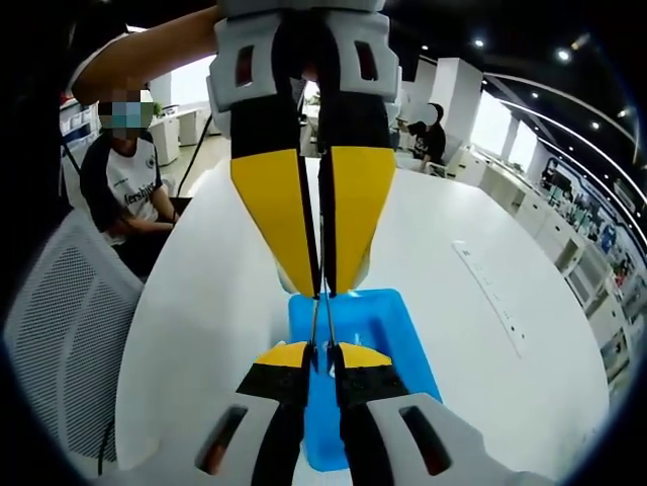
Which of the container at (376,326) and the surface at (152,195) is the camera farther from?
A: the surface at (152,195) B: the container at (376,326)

A: the surface at (152,195)

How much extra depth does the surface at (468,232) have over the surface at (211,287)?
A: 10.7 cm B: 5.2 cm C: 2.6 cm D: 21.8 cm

D: 21.8 cm

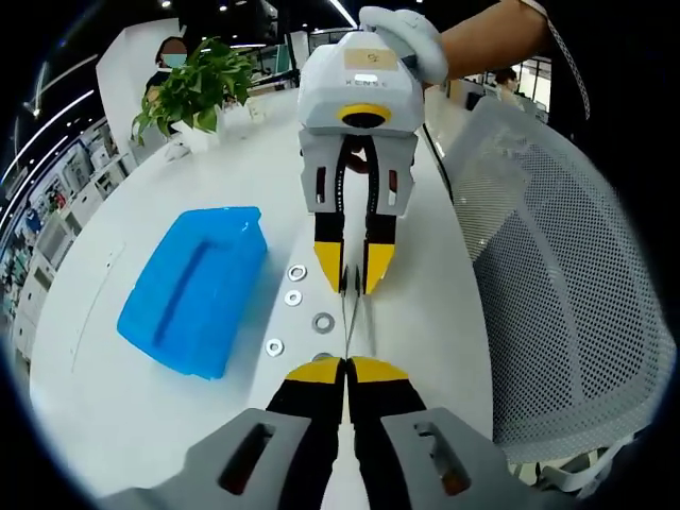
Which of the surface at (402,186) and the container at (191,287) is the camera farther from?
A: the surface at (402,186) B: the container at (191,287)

B: the container at (191,287)

